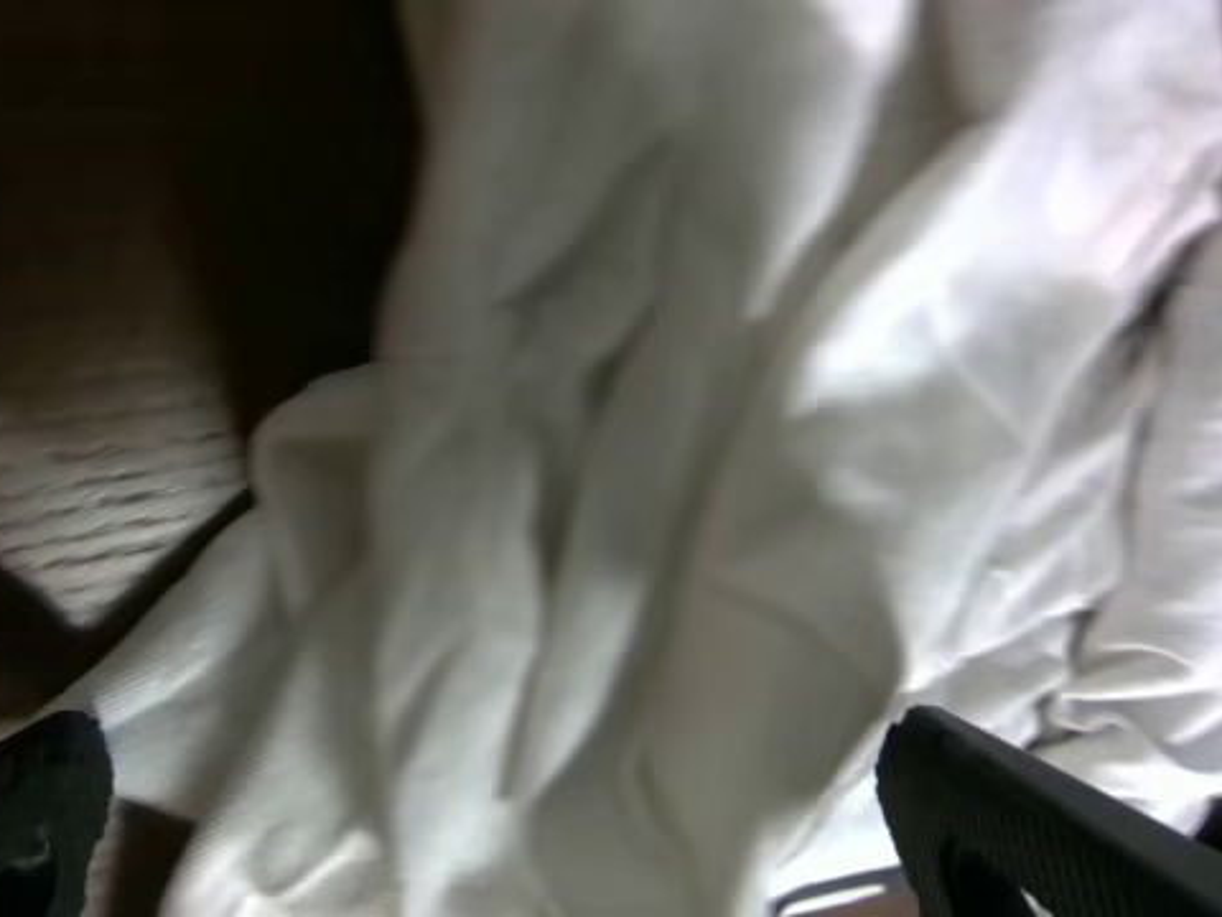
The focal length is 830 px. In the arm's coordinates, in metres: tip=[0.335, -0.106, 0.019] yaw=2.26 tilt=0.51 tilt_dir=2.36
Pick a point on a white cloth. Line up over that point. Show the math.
White cloth: at (691, 513)
Spot straight below the gripper: (488, 753)
Gap right in the image ~ 0.026 m
Gap up in the image ~ 0.025 m
Image right, in the arm's axes = (cos(yaw), sin(yaw)) = (cos(2.26), sin(2.26)) = (-0.636, 0.772)
Image up, in the arm's axes = (-sin(yaw), cos(yaw)) = (-0.772, -0.636)
Move = gap right * image right + gap up * image up = 0.026 * (-0.636, 0.772) + 0.025 * (-0.772, -0.636) = (-0.036, 0.004) m
Target = tip + move = (0.335, -0.106) + (-0.036, 0.004) = (0.299, -0.102) m
Length of the move = sqrt((-0.036)**2 + 0.004**2) = 0.036 m
Lined up already (within 0.02 m)? 0.036 >= 0.02, so no
